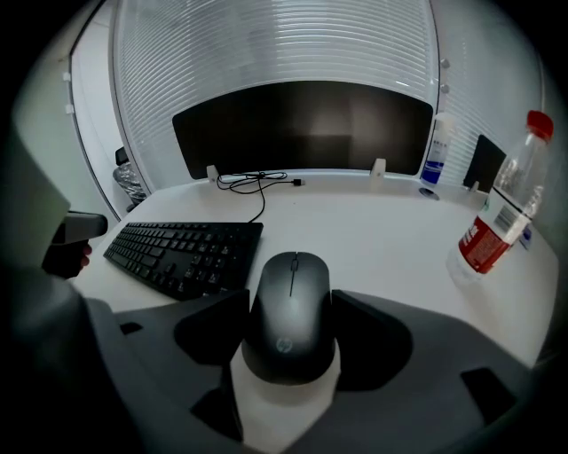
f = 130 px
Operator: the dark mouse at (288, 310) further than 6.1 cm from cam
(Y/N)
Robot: Y
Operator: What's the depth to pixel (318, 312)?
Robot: It's 8.2 cm away.
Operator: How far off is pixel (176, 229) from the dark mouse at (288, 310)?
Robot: About 24.3 cm, straight-line.
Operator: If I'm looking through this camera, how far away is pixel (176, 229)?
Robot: It's 20.4 cm away.
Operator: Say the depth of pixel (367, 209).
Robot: That's 23.3 cm.
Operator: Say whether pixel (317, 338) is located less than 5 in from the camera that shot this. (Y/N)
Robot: Y
